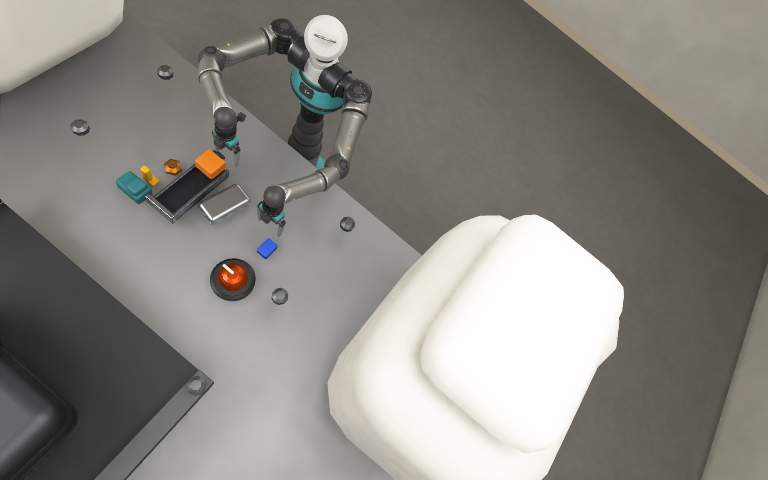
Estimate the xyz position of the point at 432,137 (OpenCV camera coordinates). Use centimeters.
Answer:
(33.6, -71.1, 333.7)

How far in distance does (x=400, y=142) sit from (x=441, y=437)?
2.417 metres

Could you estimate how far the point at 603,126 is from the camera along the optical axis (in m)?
3.858

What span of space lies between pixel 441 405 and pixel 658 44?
4016mm

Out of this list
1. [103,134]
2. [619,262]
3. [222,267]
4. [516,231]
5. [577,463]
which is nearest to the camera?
[516,231]

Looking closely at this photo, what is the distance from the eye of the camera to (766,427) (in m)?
2.784

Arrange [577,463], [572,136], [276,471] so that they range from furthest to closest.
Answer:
[572,136] > [577,463] > [276,471]

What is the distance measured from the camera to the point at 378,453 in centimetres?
135.0

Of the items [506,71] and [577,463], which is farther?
[506,71]

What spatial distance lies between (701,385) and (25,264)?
3721mm

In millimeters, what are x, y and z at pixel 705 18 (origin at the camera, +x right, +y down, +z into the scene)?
(2398, -1652, 3591)

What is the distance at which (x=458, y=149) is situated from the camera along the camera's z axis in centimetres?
336.0

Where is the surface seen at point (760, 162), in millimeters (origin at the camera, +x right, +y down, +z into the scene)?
(3178, -654, 4063)

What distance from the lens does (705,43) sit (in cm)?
370.2

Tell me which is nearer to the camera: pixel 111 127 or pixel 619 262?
pixel 111 127

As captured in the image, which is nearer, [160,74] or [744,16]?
[160,74]

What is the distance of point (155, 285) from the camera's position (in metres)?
1.694

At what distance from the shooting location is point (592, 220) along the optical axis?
3.451 metres

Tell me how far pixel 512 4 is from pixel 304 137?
9.592 ft

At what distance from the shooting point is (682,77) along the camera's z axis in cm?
396.8

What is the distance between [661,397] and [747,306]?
3.815 ft

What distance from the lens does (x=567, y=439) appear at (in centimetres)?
277.1

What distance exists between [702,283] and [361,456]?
305.9 centimetres
